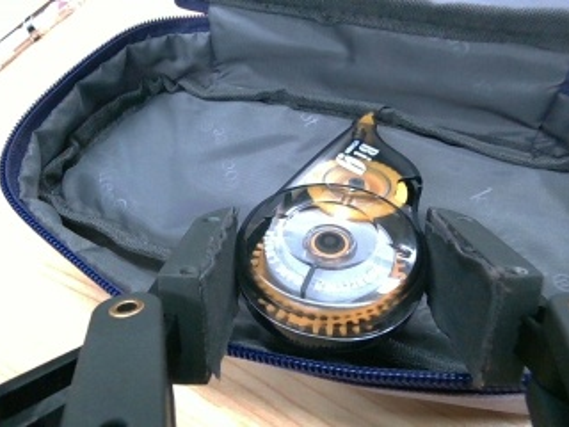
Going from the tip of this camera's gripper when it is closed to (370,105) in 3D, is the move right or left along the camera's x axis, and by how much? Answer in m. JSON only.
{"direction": "right", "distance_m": 0.023}

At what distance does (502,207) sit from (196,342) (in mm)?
116

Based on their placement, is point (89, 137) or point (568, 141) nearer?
point (568, 141)

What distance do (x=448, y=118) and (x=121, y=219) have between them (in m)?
0.13

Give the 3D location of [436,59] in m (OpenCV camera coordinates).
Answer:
(0.056, -0.057, 0.140)

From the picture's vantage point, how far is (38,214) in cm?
13.3

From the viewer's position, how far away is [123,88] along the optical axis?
0.18m

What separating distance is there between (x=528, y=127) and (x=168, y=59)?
16.1cm

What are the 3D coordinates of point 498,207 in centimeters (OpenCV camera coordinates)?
(7.6, -0.2, 13.4)

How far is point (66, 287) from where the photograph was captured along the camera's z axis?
156 millimetres

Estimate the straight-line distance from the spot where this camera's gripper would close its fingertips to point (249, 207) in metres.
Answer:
0.05

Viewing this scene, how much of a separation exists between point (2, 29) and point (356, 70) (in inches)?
10.53

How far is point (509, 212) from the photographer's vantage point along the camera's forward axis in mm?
132

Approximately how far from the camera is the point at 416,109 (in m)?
0.15

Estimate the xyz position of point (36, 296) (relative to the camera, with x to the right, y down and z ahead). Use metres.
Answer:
(-0.099, 0.033, 0.157)

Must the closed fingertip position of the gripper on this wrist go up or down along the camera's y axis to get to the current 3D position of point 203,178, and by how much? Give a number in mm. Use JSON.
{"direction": "up", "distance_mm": 21}

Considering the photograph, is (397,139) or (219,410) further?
(397,139)

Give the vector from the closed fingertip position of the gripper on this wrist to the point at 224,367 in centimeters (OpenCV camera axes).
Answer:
(-3.3, 4.5, 1.7)

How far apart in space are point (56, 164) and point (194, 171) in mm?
54

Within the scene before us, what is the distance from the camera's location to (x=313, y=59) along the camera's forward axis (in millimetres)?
167

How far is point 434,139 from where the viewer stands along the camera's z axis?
0.500 ft

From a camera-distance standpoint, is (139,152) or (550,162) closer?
(550,162)

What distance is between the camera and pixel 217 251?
0.260 ft

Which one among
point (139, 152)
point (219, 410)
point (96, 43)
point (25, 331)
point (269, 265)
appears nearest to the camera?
point (269, 265)

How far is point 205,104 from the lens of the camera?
7.39 inches

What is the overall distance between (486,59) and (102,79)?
15.4cm

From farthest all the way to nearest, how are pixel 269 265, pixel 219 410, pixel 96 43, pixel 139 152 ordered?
pixel 96 43 → pixel 139 152 → pixel 219 410 → pixel 269 265
